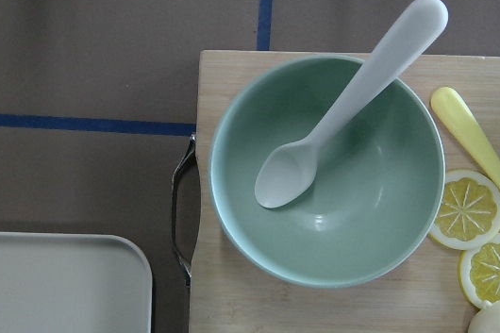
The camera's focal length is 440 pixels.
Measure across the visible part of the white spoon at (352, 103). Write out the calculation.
Real size ≈ 16.0 cm
Opposite edges: (259, 203), (444, 5)
Size in pixels = √((444 − 259)² + (203 − 5)²) = 271 px
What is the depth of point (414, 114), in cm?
26.0
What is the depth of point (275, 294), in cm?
32.4
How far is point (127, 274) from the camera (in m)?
0.344
